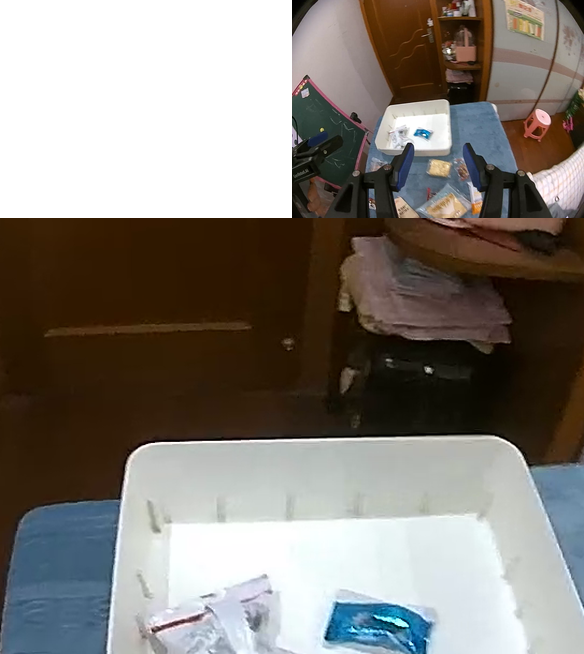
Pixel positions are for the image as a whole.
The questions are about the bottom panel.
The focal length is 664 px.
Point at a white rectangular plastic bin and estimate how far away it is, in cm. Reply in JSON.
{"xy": [568, 624], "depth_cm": 45.1}
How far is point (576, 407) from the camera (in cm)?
105.1
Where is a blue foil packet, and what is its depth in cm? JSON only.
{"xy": [380, 624], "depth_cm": 49.4}
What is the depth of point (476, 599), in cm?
54.1
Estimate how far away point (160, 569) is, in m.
0.519
